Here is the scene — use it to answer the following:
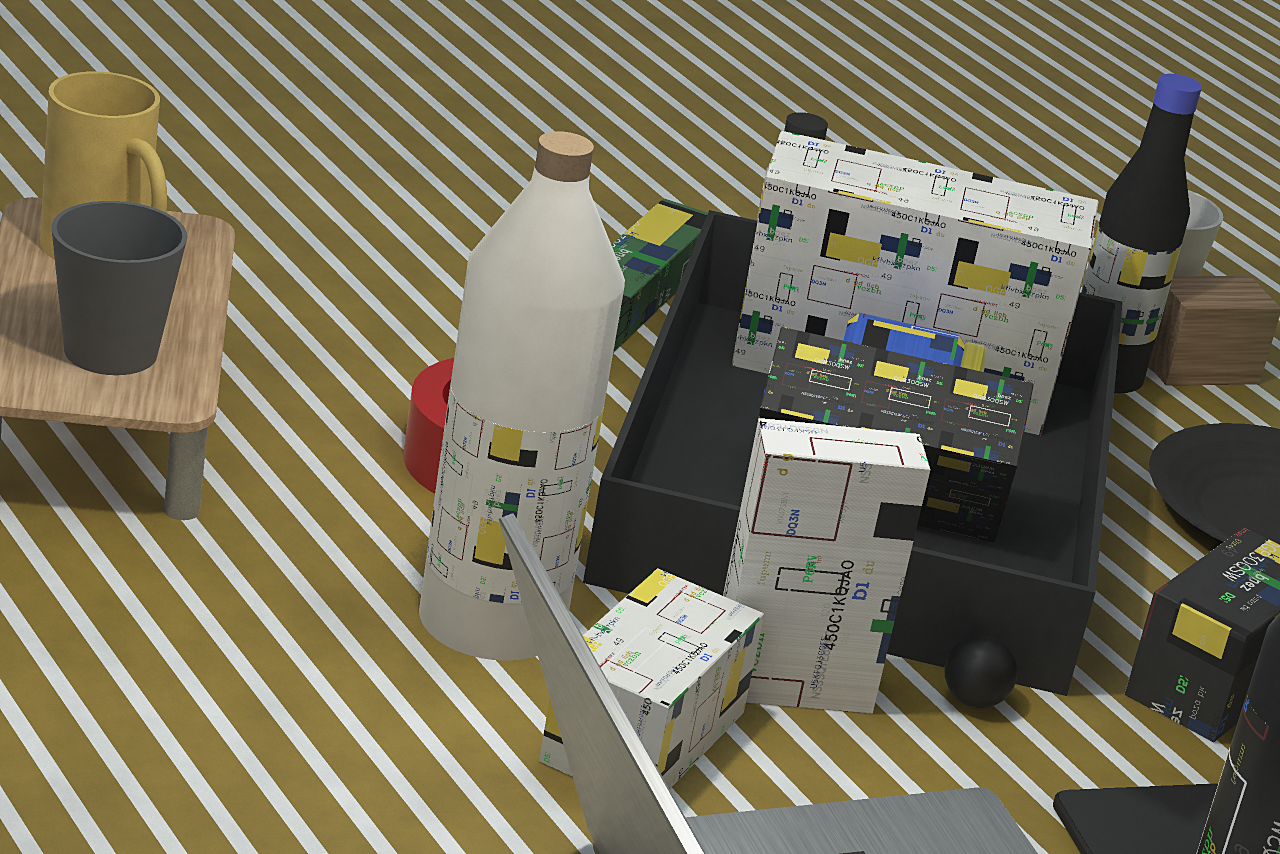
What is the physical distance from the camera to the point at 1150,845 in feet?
5.347

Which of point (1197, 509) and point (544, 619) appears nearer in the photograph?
point (544, 619)

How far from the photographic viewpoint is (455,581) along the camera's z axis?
66.31 inches

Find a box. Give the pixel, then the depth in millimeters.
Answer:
[1208, 635], 1720 millimeters

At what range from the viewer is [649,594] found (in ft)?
5.435

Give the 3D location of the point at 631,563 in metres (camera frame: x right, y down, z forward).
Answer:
(-0.005, 0.083, 1.774)

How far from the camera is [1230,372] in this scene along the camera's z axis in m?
2.145

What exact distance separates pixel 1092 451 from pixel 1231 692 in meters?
0.271

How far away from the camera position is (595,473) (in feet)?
6.240

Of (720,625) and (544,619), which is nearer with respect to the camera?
(544,619)

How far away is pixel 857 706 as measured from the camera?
1.709m

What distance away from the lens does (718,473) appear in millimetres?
1920

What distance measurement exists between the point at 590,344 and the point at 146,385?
30.6 centimetres

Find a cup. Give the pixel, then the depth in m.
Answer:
(115, 282), 1.717 m

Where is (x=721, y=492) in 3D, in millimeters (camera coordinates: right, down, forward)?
(53, 42, 1900)

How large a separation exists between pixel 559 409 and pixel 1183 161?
2.048 feet

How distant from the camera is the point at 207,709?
1.618 metres

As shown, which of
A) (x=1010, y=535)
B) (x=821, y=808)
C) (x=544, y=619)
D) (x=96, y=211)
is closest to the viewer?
(x=544, y=619)

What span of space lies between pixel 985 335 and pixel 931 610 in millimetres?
304
